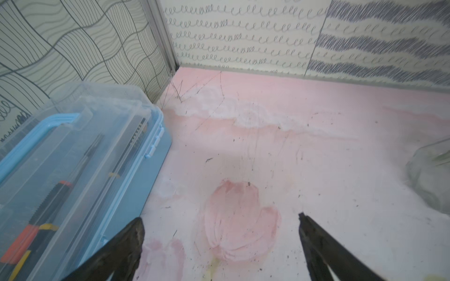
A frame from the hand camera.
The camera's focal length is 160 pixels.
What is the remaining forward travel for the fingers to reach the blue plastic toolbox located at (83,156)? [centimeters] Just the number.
10.9
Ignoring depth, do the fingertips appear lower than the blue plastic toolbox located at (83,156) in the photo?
Yep.
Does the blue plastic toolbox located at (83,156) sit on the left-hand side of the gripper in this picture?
Yep.
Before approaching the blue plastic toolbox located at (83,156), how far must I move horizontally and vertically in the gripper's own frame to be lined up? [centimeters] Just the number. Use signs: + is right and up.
(-17.9, -2.6)
